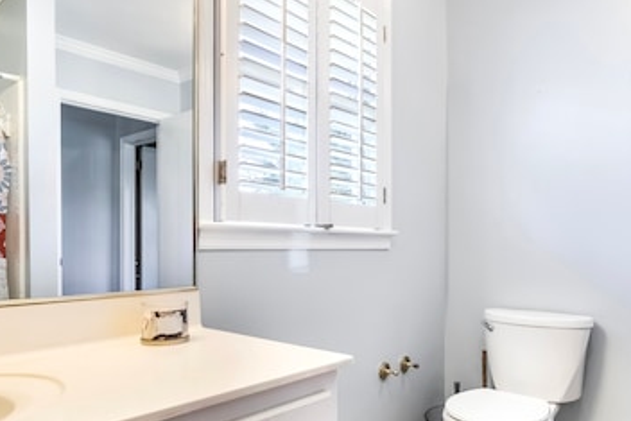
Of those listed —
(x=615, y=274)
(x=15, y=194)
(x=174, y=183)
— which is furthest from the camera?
(x=615, y=274)

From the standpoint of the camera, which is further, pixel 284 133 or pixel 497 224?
pixel 497 224

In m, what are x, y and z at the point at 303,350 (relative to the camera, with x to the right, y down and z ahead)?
(-0.02, 0.30, 1.02)

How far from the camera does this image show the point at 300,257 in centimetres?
166

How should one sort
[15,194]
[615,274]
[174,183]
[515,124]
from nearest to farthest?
[15,194] → [174,183] → [615,274] → [515,124]

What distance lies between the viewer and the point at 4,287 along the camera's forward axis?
3.48ft

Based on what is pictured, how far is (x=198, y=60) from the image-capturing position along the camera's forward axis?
1.43 m

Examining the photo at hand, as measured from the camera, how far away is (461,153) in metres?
2.36

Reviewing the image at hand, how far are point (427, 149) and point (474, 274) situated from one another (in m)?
0.64

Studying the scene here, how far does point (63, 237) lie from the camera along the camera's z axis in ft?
3.80

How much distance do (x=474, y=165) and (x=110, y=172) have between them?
5.44 ft

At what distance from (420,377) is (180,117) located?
60.2 inches

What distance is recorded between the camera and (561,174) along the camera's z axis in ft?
6.72

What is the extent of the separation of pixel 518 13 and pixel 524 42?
14 centimetres

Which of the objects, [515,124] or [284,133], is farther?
[515,124]

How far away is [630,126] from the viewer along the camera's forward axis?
1899mm

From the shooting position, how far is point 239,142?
1.50 m

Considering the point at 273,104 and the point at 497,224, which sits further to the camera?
the point at 497,224

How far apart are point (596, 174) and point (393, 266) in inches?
36.4

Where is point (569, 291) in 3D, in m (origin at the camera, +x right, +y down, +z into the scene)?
(1.09, 0.35, 1.97)

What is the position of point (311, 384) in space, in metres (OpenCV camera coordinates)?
(-0.01, 0.33, 0.89)

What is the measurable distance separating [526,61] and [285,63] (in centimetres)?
120

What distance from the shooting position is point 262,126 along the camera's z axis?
1563 millimetres
